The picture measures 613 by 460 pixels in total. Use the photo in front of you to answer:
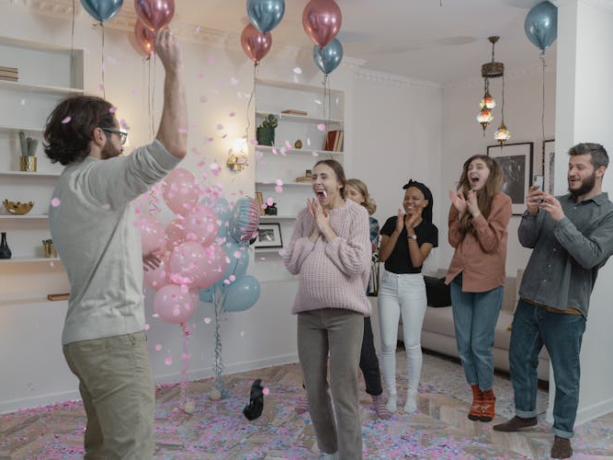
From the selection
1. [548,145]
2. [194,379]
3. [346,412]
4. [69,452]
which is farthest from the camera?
[548,145]

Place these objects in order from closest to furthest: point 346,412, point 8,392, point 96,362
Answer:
point 96,362
point 346,412
point 8,392

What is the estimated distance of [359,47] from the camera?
497 centimetres

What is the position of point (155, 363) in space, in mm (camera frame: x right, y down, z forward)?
(-1091, 968, 4030)

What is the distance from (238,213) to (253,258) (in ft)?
4.37

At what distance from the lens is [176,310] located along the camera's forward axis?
326cm

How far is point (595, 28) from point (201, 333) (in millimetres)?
3361

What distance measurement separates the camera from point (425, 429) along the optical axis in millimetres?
3230

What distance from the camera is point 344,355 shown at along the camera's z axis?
7.71 ft

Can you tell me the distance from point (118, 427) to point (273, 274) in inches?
144

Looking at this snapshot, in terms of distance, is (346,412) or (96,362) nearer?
(96,362)

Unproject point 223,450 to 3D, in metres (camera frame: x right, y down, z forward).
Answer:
(-0.44, 1.17, 2.94)

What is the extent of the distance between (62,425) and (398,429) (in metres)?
1.97

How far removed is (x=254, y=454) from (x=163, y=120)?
2102 mm

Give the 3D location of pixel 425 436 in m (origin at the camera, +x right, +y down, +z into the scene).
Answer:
(0.67, 1.16, 3.12)

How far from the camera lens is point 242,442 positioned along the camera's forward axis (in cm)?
304

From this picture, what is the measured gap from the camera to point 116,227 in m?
1.52

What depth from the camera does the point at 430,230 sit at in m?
3.44

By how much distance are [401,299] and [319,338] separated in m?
1.06

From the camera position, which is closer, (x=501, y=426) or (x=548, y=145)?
(x=501, y=426)

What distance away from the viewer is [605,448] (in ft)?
9.77

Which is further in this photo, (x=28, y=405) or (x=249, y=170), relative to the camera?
(x=249, y=170)

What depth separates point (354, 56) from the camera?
5.26 metres
